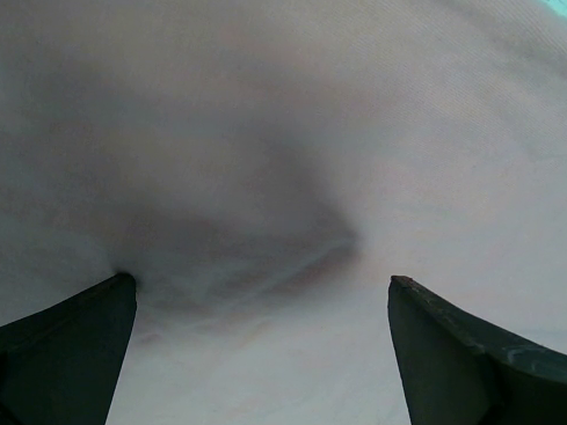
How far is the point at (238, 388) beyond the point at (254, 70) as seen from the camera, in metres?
About 0.089 m.
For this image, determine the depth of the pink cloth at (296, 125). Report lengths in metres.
0.129 m.
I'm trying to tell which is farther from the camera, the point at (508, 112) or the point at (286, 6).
The point at (508, 112) is further.
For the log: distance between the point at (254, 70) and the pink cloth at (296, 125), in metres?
Estimated: 0.021 m.
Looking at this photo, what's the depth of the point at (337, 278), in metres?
The point at (337, 278) sits about 0.176 m away.
